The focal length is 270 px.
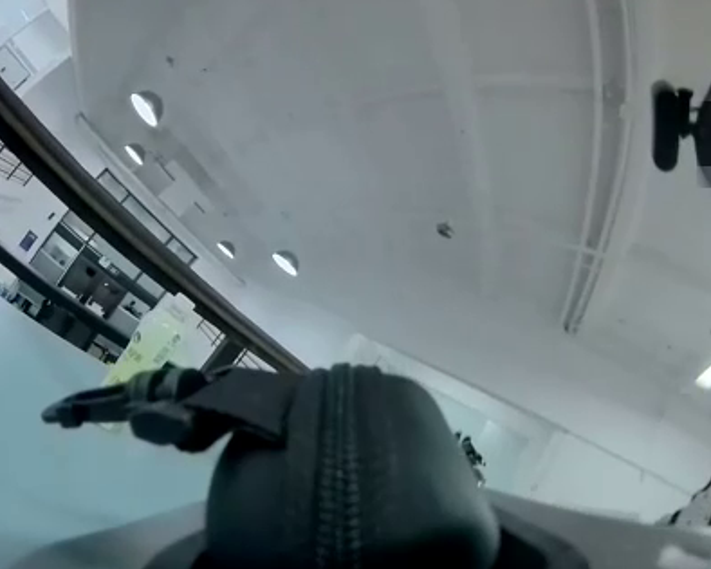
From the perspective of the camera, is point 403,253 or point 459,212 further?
point 403,253

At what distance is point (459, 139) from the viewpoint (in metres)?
2.668

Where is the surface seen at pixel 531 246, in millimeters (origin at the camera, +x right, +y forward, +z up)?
(2033, 2922, 525)

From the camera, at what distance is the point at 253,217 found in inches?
234.26

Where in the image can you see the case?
(347, 524)

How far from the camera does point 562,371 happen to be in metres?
2.777

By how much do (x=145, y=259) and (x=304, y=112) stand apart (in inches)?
146.80

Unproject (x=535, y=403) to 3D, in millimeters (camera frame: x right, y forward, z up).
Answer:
(2203, 2707, -1352)

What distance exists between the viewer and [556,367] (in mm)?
2838

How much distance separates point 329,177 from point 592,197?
340.4 cm

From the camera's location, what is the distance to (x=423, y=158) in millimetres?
3106

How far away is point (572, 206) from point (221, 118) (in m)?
5.104

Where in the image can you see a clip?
(123, 405)

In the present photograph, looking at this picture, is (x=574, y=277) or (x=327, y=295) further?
(x=327, y=295)

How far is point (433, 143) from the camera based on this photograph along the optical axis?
113.41 inches

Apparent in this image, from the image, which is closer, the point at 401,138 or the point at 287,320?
the point at 401,138

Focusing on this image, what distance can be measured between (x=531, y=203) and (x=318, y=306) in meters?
4.298

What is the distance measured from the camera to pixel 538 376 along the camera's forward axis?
2.878 metres

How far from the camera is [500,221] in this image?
118.38 inches
